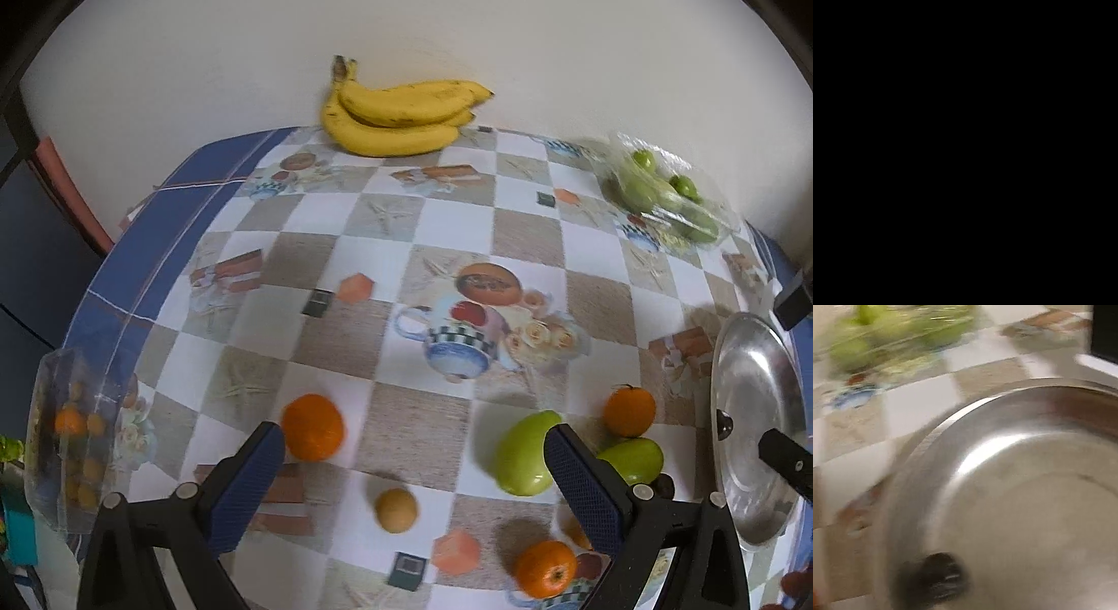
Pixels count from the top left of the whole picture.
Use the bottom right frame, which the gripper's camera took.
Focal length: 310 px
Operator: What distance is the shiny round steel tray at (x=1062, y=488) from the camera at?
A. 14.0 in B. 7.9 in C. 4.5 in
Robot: B.
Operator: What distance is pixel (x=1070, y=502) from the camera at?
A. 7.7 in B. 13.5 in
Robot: A.
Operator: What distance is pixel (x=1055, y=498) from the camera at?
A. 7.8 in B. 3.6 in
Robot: A.
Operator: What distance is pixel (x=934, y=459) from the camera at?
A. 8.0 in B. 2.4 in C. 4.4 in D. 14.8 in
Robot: A.
